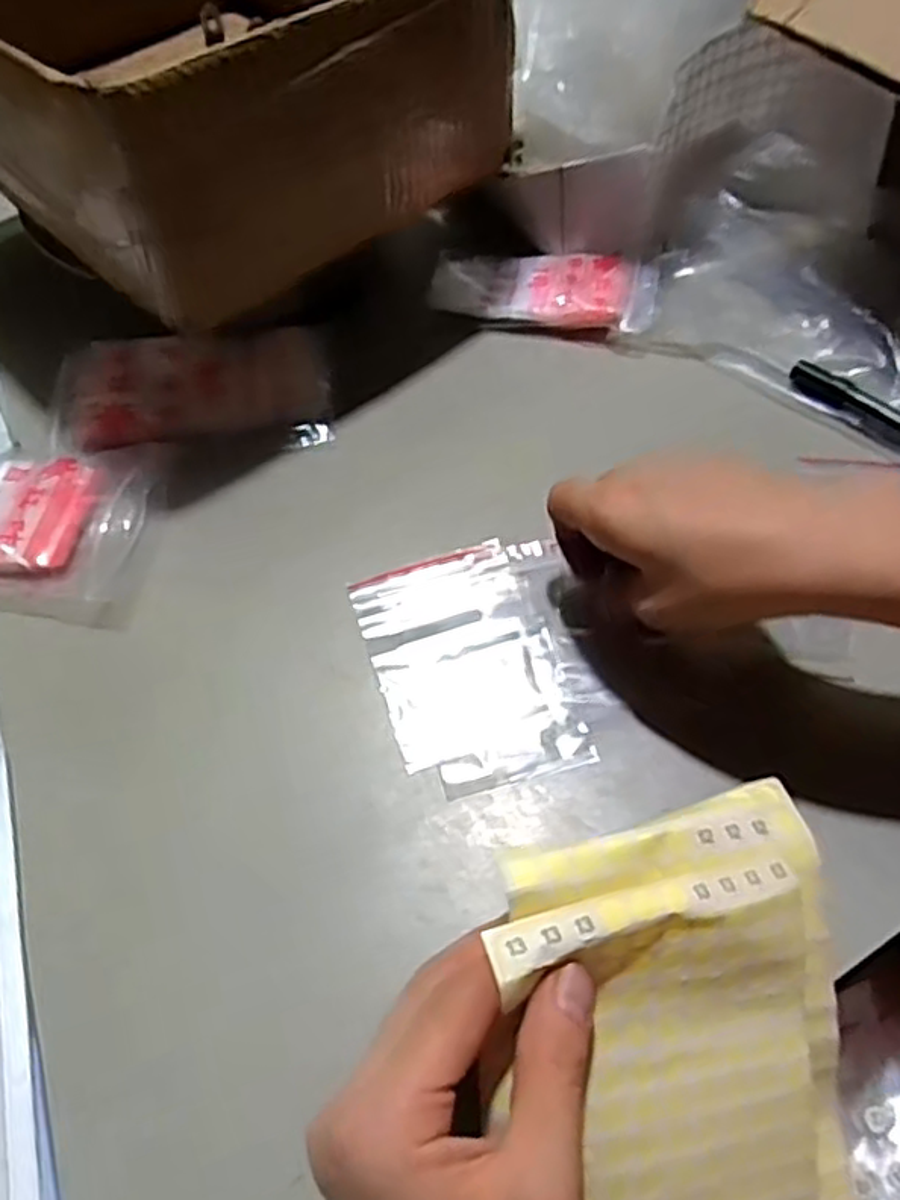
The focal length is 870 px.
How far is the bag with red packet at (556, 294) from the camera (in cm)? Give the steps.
Endpoints: (430, 290), (656, 294)
Physical span ≈ 14.7 cm
Span in pixels = √((656 − 430)² + (294 − 290)²) = 226 px
Depth = focal length × physical span / span in pixels = 870 × 14.7 / 226 = 56.6 cm
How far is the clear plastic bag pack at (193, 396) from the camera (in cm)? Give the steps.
Endpoints: (57, 400), (329, 371)
Physical span ≈ 16.4 cm
Span in pixels = √((329 − 57)² + (400 − 371)²) = 274 px
Depth = focal length × physical span / span in pixels = 870 × 16.4 / 274 = 52.1 cm
